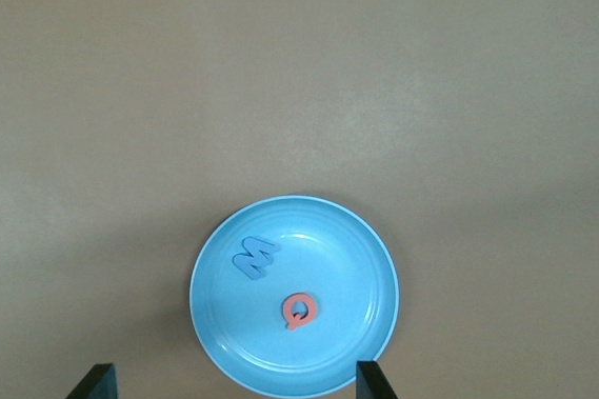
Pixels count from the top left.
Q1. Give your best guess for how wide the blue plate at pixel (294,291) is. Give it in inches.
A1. Approx. 7.8 in.

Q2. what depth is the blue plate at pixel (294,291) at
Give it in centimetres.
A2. Approx. 40.4 cm.

